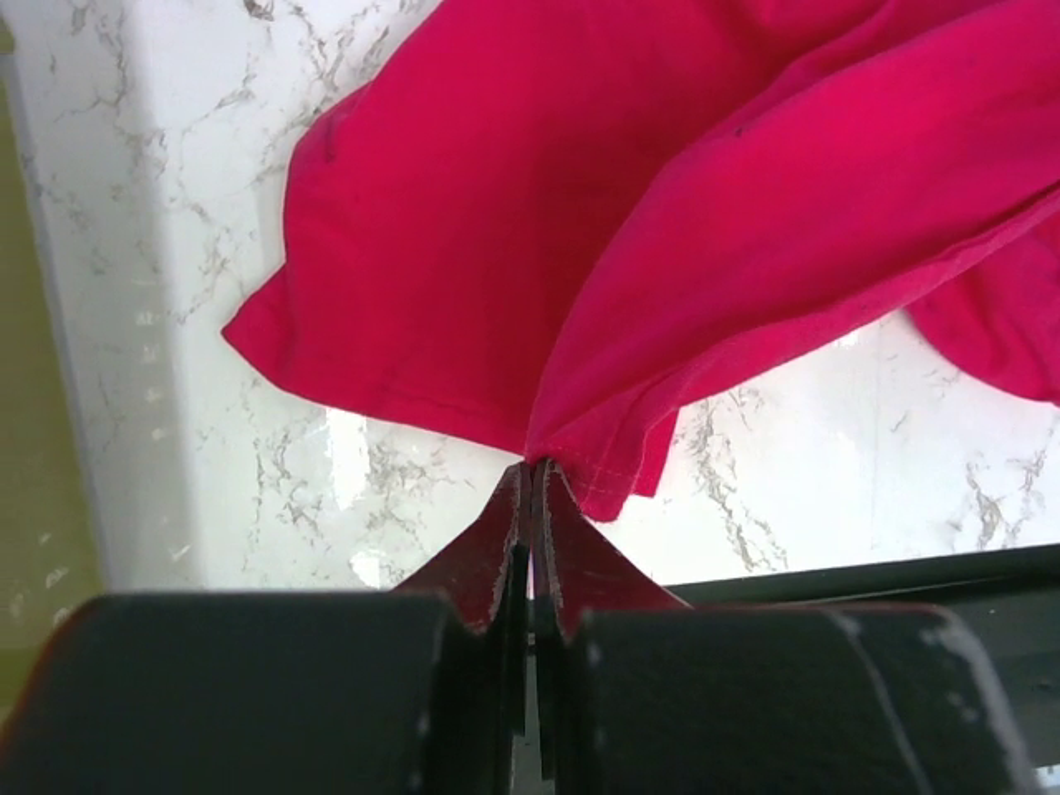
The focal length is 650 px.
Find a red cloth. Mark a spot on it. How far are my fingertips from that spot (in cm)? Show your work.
Where the fingertips would meet: pixel (532, 481), depth ≈ 14.9 cm
Red cloth: pixel (583, 214), depth ≈ 29.4 cm
Forward = object depth − fingertip depth = 29.4 − 14.9 = 14.5 cm
Right of the fingertips ≈ 2.2 cm
Down from the fingertips ≈ -10.3 cm
Distance = √(forward² + right² + down²) = √(14.5² + 2.2² + (-10.3)²) = 17.9 cm
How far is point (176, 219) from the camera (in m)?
0.284
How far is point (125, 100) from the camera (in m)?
0.274
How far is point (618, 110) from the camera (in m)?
0.288
